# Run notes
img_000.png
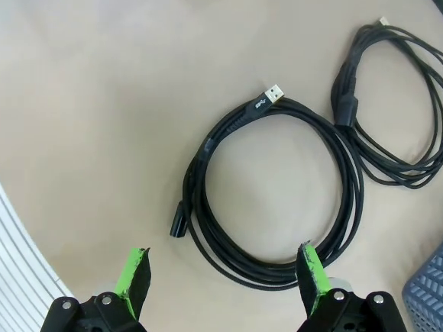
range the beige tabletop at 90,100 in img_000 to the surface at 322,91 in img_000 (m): 0.229
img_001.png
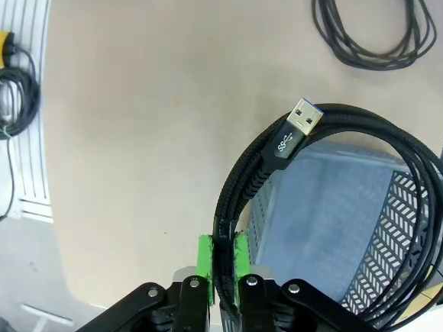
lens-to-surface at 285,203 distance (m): 0.360
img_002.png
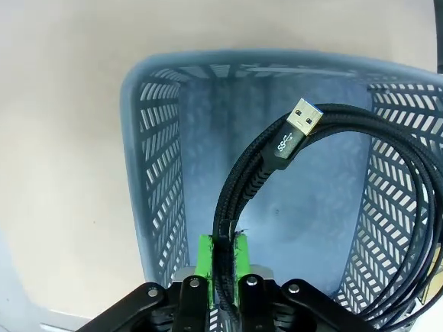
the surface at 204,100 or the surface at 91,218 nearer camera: surface at 204,100
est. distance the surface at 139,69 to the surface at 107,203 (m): 0.208
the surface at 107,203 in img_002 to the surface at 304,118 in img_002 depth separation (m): 0.181
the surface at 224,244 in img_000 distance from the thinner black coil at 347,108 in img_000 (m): 0.166
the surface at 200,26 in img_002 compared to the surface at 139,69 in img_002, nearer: surface at 139,69 in img_002
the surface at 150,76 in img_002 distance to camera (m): 0.146
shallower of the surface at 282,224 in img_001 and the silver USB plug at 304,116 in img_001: silver USB plug at 304,116 in img_001
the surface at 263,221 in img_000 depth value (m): 0.253
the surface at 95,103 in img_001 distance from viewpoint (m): 0.315
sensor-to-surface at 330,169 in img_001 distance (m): 0.346
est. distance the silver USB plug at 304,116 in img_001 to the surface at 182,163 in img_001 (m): 0.244
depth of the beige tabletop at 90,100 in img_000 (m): 0.248
